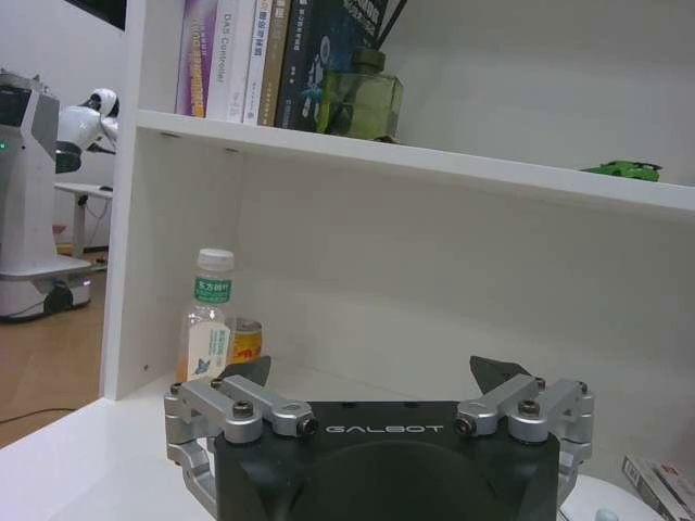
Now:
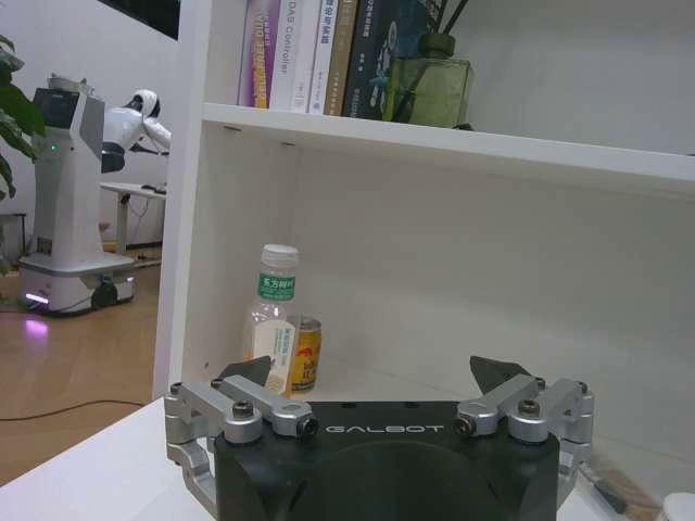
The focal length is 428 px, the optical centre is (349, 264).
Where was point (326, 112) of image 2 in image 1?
[260, 121]
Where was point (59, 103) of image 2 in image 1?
[8, 100]
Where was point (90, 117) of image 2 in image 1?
[43, 116]
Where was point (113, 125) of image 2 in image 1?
[69, 124]
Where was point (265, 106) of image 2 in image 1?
[202, 115]
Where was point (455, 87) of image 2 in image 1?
[385, 100]
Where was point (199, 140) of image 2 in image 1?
[134, 146]
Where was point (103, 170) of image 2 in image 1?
[58, 171]
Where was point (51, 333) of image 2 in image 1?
[2, 340]
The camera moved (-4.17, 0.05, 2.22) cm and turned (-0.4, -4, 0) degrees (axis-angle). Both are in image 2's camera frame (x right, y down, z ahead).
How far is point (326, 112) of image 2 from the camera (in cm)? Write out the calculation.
Same point in image 1: (260, 121)
Lens distortion: small
Without the rotation = (260, 121) rotated by (0.4, 4, 0) degrees = (291, 119)
Shift in x = 291 - 326 = -35 px
Pixels from centre = 291 - 349 = -58 px
Depth = (focal length × move right - pixels from centre × move ahead) / shift = (428 × (-4.17) - (-58) × 2.22) / (-35) = (-1784.76 - (-128.76)) / (-35) = -1656 / (-35) = 47.3 cm
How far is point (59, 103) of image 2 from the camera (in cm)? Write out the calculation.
Same point in image 1: (8, 100)
Lens distortion: small
Without the rotation = (8, 100) rotated by (0.4, 4, 0) degrees = (54, 105)
Shift in x = 54 - 59 = -5 px, too small to triangulate
Depth ≈ 233.1 cm
